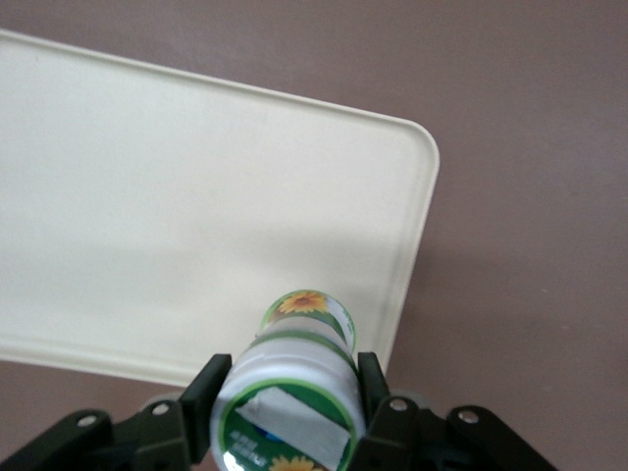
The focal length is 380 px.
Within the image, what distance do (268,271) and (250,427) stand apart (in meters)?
0.219

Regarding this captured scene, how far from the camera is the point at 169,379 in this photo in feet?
1.152

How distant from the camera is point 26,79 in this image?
29.6 cm

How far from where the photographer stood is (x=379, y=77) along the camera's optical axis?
309mm

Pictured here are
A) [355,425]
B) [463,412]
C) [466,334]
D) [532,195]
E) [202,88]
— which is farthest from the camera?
[466,334]

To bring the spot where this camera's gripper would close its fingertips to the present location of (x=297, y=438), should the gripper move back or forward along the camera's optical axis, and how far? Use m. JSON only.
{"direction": "back", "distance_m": 0.033}

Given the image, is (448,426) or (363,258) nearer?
(448,426)

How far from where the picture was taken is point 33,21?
0.290 metres

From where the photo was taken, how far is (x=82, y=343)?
1.124 ft

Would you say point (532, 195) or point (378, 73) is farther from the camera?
point (532, 195)

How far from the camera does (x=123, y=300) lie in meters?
0.336

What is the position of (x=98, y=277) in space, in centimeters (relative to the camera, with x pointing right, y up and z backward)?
(-19.4, -3.6, -33.1)

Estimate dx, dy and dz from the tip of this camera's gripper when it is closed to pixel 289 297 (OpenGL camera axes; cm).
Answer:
(-0.5, 2.1, -4.2)

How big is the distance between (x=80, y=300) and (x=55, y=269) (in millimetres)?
35

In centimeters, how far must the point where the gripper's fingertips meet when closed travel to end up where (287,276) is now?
18.5

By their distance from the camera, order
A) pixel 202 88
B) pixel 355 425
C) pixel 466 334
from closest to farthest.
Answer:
pixel 355 425 → pixel 202 88 → pixel 466 334

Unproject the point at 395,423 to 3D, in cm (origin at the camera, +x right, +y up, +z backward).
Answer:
(2.0, -4.8, -9.6)

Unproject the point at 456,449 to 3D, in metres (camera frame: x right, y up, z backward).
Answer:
(0.035, -0.054, -0.094)

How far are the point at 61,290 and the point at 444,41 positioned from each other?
39.1cm

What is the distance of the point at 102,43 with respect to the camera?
29.5 centimetres

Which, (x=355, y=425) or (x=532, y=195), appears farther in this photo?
(x=532, y=195)

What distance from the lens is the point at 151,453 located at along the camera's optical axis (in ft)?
0.264

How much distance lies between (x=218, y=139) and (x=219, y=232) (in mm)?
78

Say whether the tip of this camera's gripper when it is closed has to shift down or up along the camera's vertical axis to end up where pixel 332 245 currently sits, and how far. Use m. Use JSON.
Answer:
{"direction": "up", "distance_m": 0.045}

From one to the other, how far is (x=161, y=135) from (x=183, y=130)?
0.76 inches

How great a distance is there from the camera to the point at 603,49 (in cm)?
31.3

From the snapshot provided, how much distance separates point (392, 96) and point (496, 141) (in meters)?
0.099
